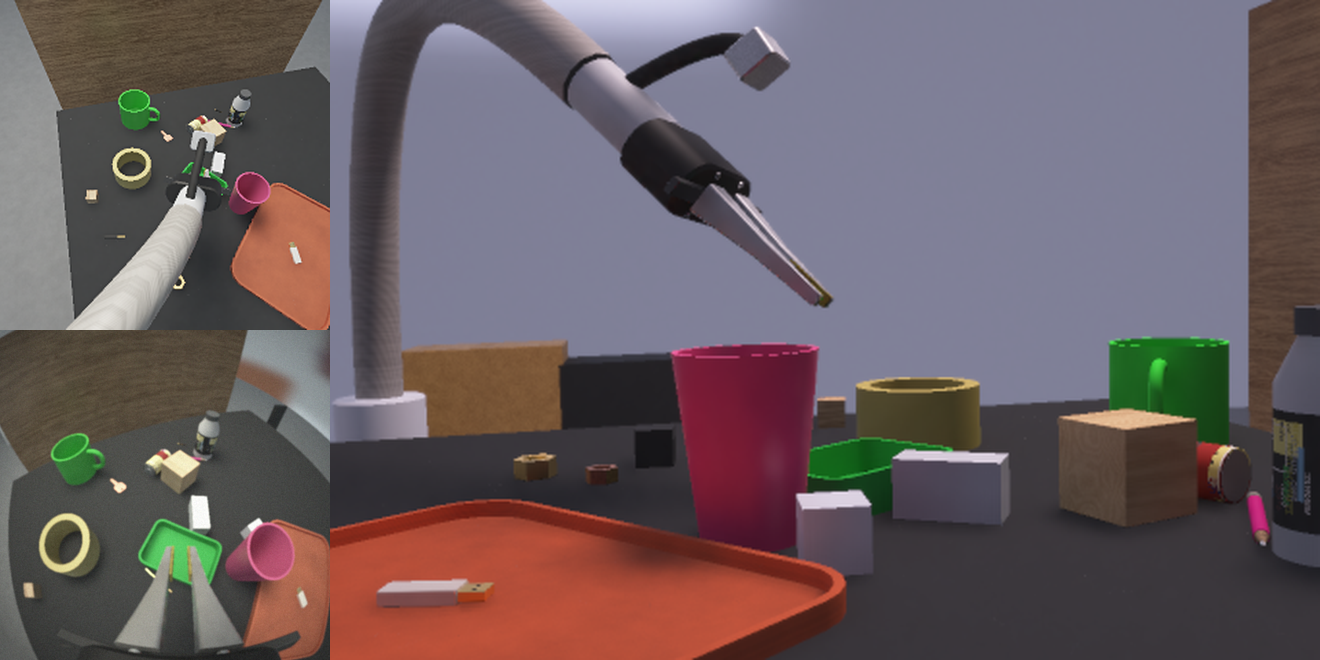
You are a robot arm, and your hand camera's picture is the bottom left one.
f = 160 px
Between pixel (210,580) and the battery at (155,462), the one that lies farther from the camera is the battery at (155,462).
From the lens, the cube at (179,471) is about 0.29m away.
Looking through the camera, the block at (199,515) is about 0.26m away.
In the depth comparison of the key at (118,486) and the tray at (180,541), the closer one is the tray.
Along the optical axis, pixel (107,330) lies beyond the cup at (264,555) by 0.05m.
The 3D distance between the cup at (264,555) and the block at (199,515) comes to 0.13m.
